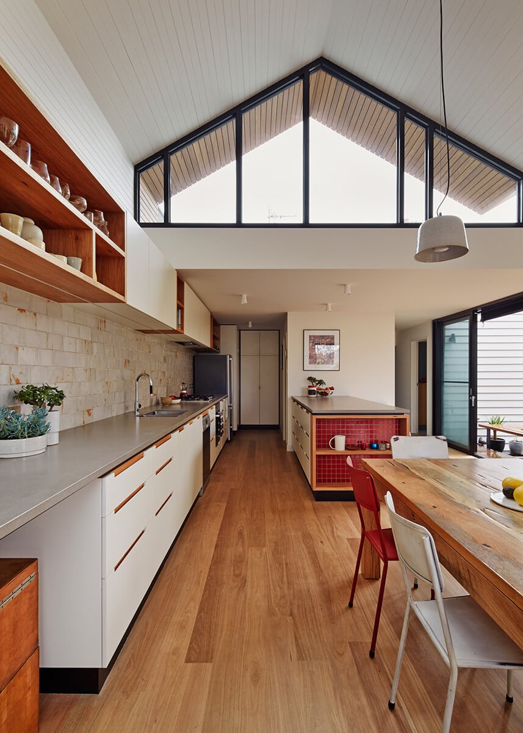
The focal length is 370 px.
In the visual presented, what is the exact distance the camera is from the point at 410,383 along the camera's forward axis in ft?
26.1

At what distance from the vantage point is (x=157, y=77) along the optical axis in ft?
10.0

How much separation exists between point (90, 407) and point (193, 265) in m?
1.75

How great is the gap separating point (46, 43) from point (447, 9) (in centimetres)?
284

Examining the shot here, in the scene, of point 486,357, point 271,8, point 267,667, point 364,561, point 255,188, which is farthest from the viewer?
point 486,357

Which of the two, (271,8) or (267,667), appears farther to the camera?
(271,8)

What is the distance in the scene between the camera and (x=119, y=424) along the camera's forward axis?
265 centimetres

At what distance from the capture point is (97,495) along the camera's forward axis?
1443 millimetres

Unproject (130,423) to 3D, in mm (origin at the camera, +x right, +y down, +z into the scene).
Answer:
(-972, 420, 2764)

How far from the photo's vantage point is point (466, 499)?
1605 millimetres

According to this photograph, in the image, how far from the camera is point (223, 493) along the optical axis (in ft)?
12.9

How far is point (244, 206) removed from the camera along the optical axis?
12.8 ft

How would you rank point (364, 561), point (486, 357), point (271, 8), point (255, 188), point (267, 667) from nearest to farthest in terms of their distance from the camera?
point (267, 667)
point (364, 561)
point (271, 8)
point (255, 188)
point (486, 357)

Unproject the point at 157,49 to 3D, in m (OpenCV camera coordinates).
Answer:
(-0.79, -2.41, 2.83)

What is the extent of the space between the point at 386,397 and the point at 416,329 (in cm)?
230

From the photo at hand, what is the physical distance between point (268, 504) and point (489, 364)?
14.5 feet

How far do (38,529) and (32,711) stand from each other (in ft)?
1.82

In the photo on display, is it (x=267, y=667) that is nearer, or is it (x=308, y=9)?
(x=267, y=667)

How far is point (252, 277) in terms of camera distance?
4.03 metres

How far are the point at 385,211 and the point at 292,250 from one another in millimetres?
1089

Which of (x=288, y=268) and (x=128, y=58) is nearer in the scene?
(x=128, y=58)

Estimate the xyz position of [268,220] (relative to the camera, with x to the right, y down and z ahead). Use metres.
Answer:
(0.08, -1.51, 3.84)

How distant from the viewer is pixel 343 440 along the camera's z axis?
3.87 m
